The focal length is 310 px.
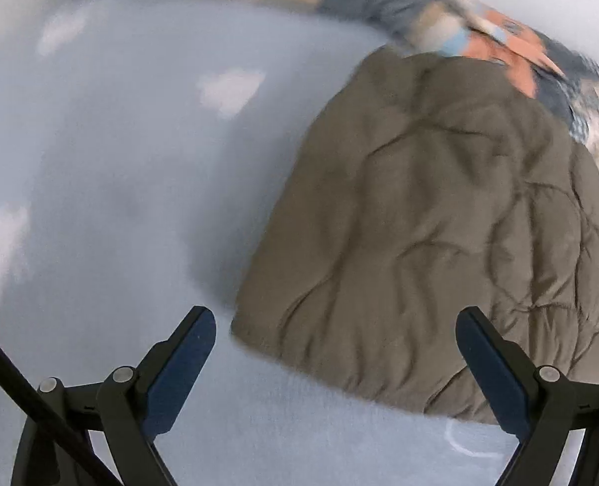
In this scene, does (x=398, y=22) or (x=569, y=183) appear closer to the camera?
(x=569, y=183)

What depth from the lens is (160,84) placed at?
0.934ft

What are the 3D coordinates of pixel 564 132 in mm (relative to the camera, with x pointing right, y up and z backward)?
(235, 97, -183)

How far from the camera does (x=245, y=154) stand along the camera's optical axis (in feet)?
0.876

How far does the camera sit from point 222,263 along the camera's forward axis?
222mm

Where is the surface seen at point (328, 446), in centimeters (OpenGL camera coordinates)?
(1.5, -14.3, -18.0)

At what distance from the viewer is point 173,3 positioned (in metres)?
0.370

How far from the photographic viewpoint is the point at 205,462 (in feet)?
0.524

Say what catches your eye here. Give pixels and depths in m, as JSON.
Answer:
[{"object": "folded olive-brown quilted jacket", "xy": [443, 228], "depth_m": 0.163}]

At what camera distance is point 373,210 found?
16.7 cm

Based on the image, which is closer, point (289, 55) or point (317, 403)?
point (317, 403)

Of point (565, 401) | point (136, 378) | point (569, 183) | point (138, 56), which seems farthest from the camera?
point (138, 56)

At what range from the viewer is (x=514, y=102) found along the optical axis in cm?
17.9

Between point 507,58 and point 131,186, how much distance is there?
0.614 m

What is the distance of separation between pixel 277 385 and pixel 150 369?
13.4 cm

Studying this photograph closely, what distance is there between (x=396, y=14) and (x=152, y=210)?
49.3 cm

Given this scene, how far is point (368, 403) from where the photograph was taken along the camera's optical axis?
197 mm

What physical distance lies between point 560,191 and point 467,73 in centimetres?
12.4
